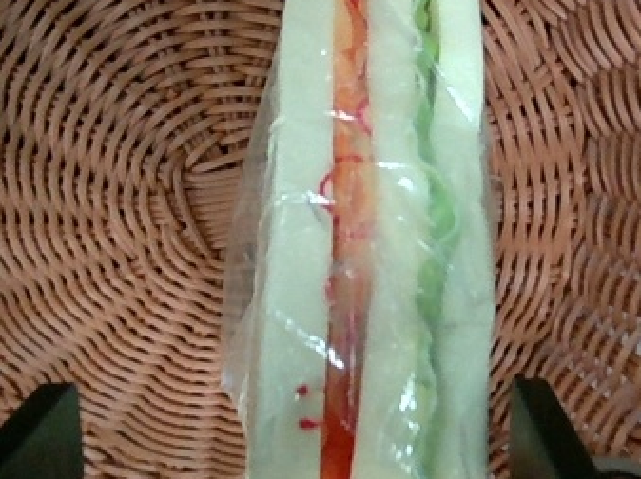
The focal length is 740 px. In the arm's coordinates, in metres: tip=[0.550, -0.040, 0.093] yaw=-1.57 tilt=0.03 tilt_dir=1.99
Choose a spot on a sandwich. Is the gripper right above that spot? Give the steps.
Sandwich: at (366, 268)
Spot straight below the gripper: (344, 399)
Gap right in the picture: about 0.007 m
Gap up in the picture: about 0.034 m
Picture right, in the arm's axes = (cos(yaw), sin(yaw)) = (cos(-1.57), sin(-1.57)) = (0.001, -1.000)
Picture up, in the arm's axes = (-sin(yaw), cos(yaw)) = (1.000, 0.001)
Move = gap right * picture right + gap up * picture up = 0.007 * (0.001, -1.000) + 0.034 * (1.000, 0.001) = (0.034, -0.007) m
New position = tip + move = (0.550, -0.040) + (0.034, -0.007) = (0.584, -0.047) m
Distance to move = sqrt(0.034^2 + (-0.007)^2) = 0.035 m
Lined up (within 0.02 m)? 0.035 >= 0.02, so no
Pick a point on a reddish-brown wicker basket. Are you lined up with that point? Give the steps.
Reddish-brown wicker basket: at (14, 78)
Spot straight below the gripper: (344, 399)
Gap right in the picture: about -0.108 m
Gap up in the picture: about 0.067 m
Picture right, in the arm's axes = (cos(yaw), sin(yaw)) = (cos(-1.57), sin(-1.57)) = (0.001, -1.000)
Picture up, in the arm's axes = (-sin(yaw), cos(yaw)) = (1.000, 0.001)
Move = gap right * picture right + gap up * picture up = -0.108 * (0.001, -1.000) + 0.067 * (1.000, 0.001) = (0.067, 0.108) m
New position = tip + move = (0.550, -0.040) + (0.067, 0.108) = (0.617, 0.068) m
Distance to move = sqrt(0.067^2 + 0.108^2) = 0.127 m
Lined up (within 0.02 m)? 0.127 >= 0.02, so no
